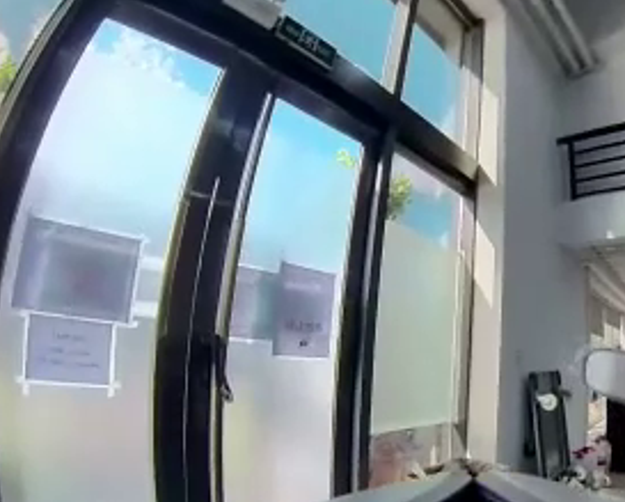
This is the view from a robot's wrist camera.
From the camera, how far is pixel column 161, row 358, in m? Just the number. 1.357
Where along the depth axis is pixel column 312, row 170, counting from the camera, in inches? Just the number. 78.7
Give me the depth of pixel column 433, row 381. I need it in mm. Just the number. 2173
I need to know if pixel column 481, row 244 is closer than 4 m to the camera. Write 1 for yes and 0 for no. 1
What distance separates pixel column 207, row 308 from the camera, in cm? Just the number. 149.6
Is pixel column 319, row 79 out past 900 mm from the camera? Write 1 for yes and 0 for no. 1
